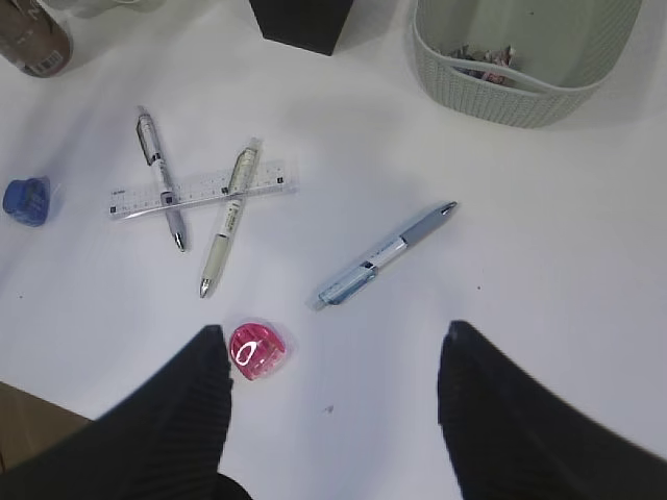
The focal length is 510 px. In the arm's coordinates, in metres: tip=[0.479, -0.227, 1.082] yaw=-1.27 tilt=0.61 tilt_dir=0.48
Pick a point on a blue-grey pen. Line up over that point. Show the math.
Blue-grey pen: pixel (367, 271)
Where the gripper would land: (369, 324)
Error right in the image: about -0.001 m
Error up in the image: about 0.043 m
Image right, in the arm's axes = (cos(yaw), sin(yaw)) = (cos(-1.27), sin(-1.27)) = (0.296, -0.955)
Image up, in the arm's axes = (-sin(yaw), cos(yaw)) = (0.955, 0.296)
Move = error right * image right + error up * image up = -0.001 * (0.296, -0.955) + 0.043 * (0.955, 0.296) = (0.041, 0.014) m
Goal = tip + move = (0.479, -0.227) + (0.041, 0.014) = (0.520, -0.213) m
Length of the move = sqrt(0.041^2 + 0.014^2) = 0.043 m
Already lined up (within 0.02 m)? 0.043 >= 0.02, so no
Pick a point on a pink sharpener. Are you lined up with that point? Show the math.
Pink sharpener: pixel (257, 351)
Where the gripper would land: (369, 324)
Error right in the image: about -0.088 m
Error up in the image: about -0.019 m
Image right, in the arm's axes = (cos(yaw), sin(yaw)) = (cos(-1.27), sin(-1.27)) = (0.296, -0.955)
Image up, in the arm's axes = (-sin(yaw), cos(yaw)) = (0.955, 0.296)
Move = error right * image right + error up * image up = -0.088 * (0.296, -0.955) + (-0.019) * (0.955, 0.296) = (-0.044, 0.078) m
Goal = tip + move = (0.479, -0.227) + (-0.044, 0.078) = (0.435, -0.149) m
Length of the move = sqrt((-0.044)^2 + 0.078^2) = 0.090 m
Lined up (within 0.02 m)? 0.090 >= 0.02, so no
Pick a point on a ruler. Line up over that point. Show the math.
Ruler: pixel (204, 188)
Where the gripper would land: (369, 324)
Error right in the image: about -0.145 m
Error up in the image: about 0.121 m
Image right, in the arm's axes = (cos(yaw), sin(yaw)) = (cos(-1.27), sin(-1.27)) = (0.296, -0.955)
Image up, in the arm's axes = (-sin(yaw), cos(yaw)) = (0.955, 0.296)
Move = error right * image right + error up * image up = -0.145 * (0.296, -0.955) + 0.121 * (0.955, 0.296) = (0.073, 0.174) m
Goal = tip + move = (0.479, -0.227) + (0.073, 0.174) = (0.552, -0.053) m
Length of the move = sqrt(0.073^2 + 0.174^2) = 0.189 m
Already lined up (within 0.02 m)? 0.189 >= 0.02, so no
